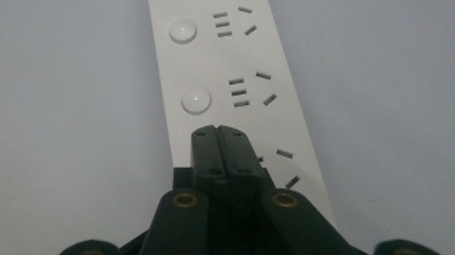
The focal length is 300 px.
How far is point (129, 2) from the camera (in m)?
0.21
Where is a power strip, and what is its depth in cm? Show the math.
Location: (228, 86)
Edge pixels: (167, 115), (290, 79)
Apparent size = sqrt((290 - 167)^2 + (115 - 79)^2) = 128 px
Physical size ≈ 6.4 cm
Distance = focal length * physical size / apparent size = 300 * 6.4 / 128 = 15.0 cm
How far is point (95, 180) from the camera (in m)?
0.17
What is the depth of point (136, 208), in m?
0.17
